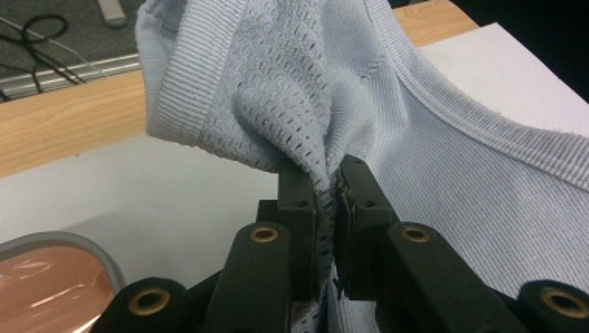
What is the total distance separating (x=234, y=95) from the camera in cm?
10.0

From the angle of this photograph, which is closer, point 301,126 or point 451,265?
point 451,265

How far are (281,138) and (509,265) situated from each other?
4.81 inches

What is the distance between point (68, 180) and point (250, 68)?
247mm

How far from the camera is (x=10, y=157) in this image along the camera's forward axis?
29.1 centimetres

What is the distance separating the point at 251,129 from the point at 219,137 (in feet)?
0.033

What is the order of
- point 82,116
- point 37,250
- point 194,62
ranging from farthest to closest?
point 82,116, point 37,250, point 194,62

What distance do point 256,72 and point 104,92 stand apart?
1.021ft

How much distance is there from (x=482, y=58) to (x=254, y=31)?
47.8 centimetres

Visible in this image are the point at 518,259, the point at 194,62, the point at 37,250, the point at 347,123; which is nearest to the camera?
the point at 194,62

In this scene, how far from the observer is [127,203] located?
0.895ft

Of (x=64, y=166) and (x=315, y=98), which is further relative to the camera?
(x=64, y=166)

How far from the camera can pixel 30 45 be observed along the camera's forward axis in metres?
1.084

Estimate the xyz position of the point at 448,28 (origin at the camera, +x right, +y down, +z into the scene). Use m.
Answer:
(0.240, -0.215, 0.528)

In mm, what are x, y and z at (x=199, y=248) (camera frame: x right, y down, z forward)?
(-76, 66, 267)

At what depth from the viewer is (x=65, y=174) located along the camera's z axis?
0.900ft

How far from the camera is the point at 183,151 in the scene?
0.307 meters

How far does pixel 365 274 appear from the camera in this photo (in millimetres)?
82

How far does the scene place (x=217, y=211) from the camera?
0.935ft

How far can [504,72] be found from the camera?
468 millimetres

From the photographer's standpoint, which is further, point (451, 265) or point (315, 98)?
point (315, 98)

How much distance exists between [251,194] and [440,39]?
1.304 feet

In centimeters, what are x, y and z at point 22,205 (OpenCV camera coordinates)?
(-21.1, 3.0, 25.5)
